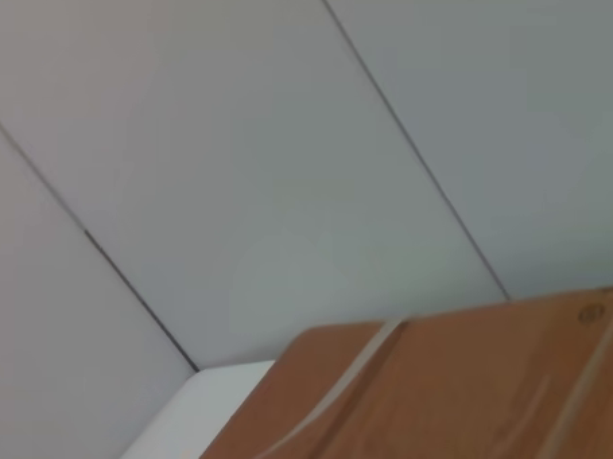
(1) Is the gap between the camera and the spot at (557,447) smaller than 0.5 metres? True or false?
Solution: True
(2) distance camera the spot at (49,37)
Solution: 76.5 centimetres or so.
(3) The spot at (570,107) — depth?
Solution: Maybe 57.3 centimetres.
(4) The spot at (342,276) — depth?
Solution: Roughly 79.2 centimetres.
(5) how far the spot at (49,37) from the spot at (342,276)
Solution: Around 35.6 centimetres.
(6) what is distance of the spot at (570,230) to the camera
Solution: Approximately 63.6 centimetres.
